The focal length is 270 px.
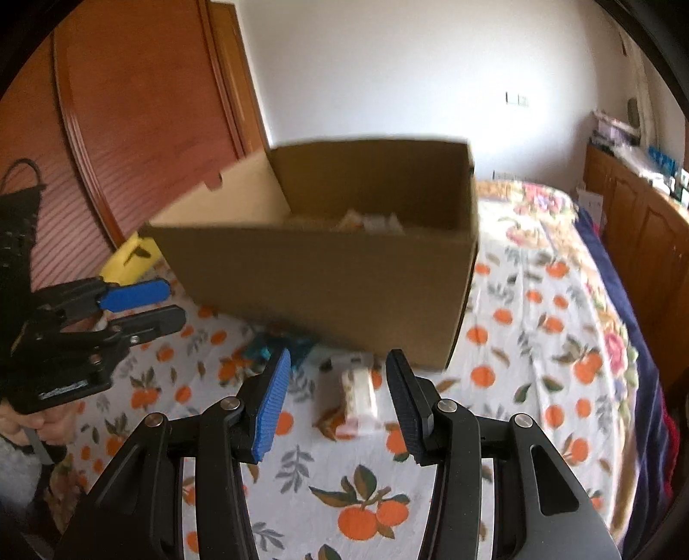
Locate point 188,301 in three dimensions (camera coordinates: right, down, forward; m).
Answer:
(-0.197, 0.023, 0.310)

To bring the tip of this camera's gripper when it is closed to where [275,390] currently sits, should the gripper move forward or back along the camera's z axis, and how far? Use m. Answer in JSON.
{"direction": "back", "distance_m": 0.042}

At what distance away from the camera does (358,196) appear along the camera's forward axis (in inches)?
14.35

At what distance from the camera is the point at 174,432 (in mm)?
60

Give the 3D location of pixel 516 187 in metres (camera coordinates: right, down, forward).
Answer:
(0.774, -0.421, 0.901)

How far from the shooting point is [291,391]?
20.0 cm

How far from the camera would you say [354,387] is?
18.0cm

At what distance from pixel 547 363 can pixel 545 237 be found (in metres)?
0.767

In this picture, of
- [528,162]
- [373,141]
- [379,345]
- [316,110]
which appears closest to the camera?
[379,345]

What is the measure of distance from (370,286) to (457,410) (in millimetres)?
93

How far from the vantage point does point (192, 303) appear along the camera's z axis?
12.07 inches

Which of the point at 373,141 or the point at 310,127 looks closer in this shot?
the point at 373,141

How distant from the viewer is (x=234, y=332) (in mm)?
258

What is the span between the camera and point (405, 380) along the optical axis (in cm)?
9.4

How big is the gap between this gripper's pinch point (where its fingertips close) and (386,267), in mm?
52

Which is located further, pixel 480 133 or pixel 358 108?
pixel 358 108

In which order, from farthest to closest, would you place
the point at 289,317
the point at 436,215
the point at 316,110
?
the point at 316,110 → the point at 436,215 → the point at 289,317

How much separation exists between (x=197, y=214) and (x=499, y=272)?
1.175 ft

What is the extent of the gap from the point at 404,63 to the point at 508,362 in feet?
6.194

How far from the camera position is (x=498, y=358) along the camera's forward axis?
18.4 cm

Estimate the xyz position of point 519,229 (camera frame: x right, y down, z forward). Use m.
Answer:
(0.622, -0.186, 0.737)

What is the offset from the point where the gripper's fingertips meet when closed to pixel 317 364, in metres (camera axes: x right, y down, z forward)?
(-0.018, 0.031, 0.086)

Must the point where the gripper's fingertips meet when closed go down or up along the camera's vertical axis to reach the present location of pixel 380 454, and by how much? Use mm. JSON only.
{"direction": "down", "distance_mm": 78}

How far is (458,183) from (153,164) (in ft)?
3.009

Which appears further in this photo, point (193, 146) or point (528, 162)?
point (528, 162)

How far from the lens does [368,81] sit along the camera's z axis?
1432 millimetres

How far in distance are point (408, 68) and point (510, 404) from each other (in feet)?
6.286
